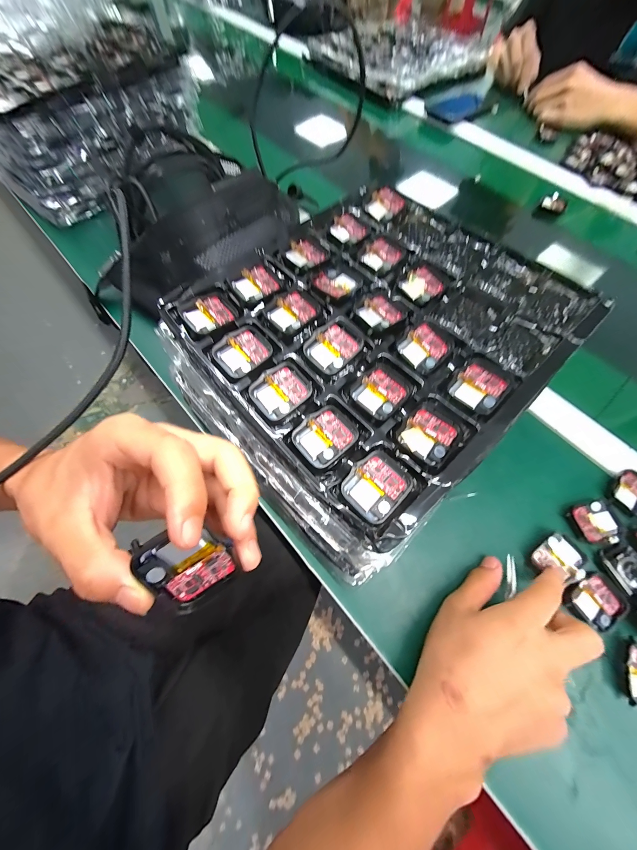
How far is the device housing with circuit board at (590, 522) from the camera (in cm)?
27.4
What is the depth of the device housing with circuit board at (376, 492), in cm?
19.3
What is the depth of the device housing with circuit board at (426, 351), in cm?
23.3
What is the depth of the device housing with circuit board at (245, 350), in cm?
23.2
